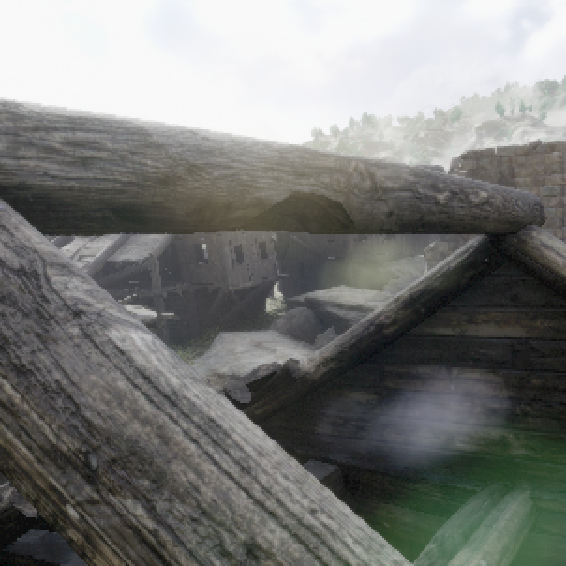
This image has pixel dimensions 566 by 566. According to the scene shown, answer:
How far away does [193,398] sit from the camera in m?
1.37

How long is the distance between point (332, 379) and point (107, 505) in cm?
559

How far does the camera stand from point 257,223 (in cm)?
308

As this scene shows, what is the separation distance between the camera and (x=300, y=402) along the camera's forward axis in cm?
707

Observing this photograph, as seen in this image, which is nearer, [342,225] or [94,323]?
[94,323]

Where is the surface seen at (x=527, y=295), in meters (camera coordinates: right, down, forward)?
(2.29, 0.11, 5.32)

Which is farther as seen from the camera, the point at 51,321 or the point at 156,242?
the point at 156,242

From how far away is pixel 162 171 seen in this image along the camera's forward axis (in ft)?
7.90

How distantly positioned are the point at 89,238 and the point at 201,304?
6228 mm

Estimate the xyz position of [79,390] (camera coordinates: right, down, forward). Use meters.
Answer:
(-0.41, 0.23, 1.34)

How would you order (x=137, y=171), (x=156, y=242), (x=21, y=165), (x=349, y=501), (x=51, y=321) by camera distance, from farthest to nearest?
(x=156, y=242) → (x=349, y=501) → (x=137, y=171) → (x=21, y=165) → (x=51, y=321)

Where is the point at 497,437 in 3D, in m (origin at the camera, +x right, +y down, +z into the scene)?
(2.12, 1.54, 5.58)

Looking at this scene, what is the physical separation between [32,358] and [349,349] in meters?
5.15

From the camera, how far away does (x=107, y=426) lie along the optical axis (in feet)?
4.22

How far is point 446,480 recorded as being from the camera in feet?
19.1

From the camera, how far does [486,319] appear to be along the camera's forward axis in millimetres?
5587

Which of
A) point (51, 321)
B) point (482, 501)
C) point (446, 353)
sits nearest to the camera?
point (51, 321)

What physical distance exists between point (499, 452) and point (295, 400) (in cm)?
246

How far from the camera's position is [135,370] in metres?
1.39

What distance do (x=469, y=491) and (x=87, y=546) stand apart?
5097 millimetres

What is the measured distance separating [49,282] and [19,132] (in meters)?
0.72

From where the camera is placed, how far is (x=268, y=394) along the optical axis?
705 centimetres

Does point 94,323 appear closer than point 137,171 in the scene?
Yes
